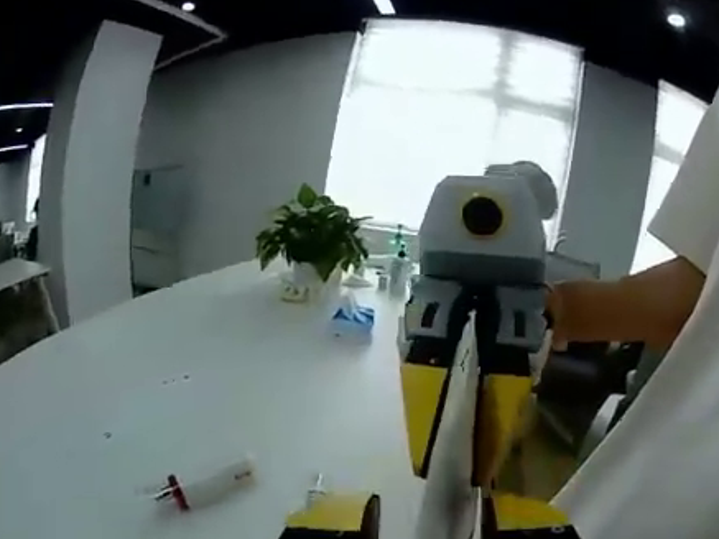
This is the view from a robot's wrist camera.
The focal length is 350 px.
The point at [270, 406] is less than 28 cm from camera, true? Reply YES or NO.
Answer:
NO
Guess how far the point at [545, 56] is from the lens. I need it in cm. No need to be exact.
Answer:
It's about 199 cm away.
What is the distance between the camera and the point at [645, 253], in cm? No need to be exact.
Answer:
185 cm, roughly.
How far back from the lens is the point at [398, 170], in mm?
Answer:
Roughly 2449 mm.
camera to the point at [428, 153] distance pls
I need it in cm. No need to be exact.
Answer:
237 cm.
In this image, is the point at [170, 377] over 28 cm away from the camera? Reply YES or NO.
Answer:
YES
